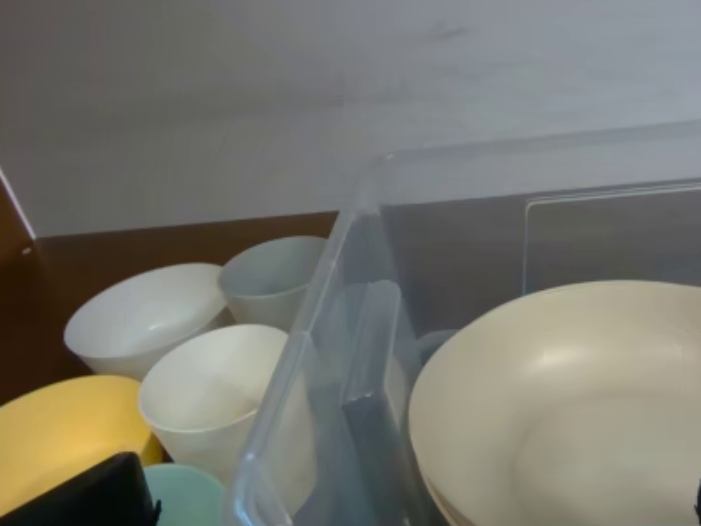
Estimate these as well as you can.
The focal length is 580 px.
**Question:** Let me know the depth of the surface at (27,137).
**Answer:** ~0.716 m.

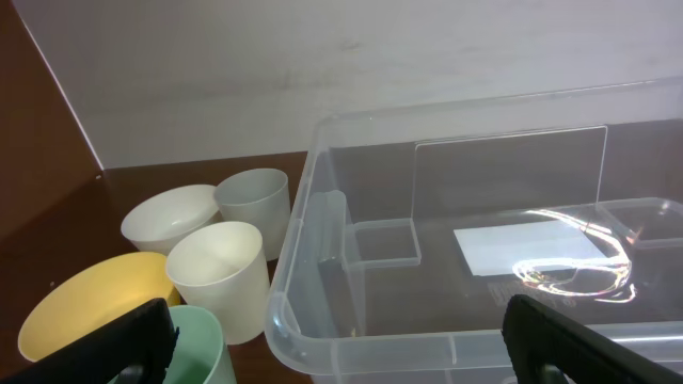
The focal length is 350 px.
**Question:** Let me know the depth of the surface at (22,315).
**Answer:** ~0.369 m.

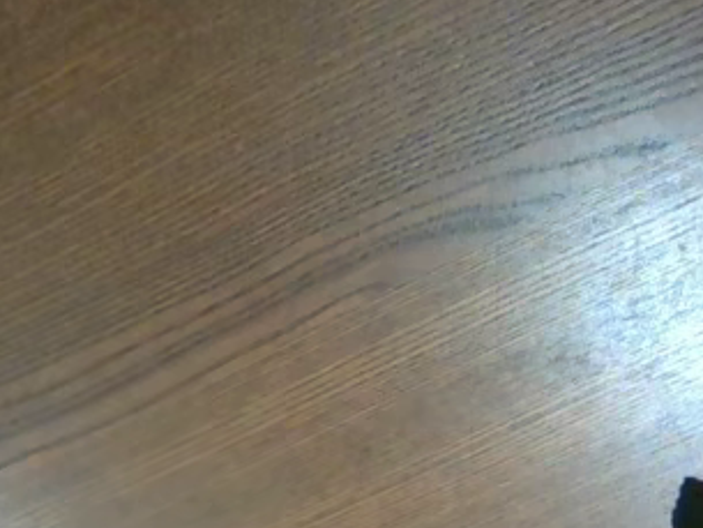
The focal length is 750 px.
**Question:** Let me know the depth of the surface at (457,416).
**Answer:** ~0.266 m.

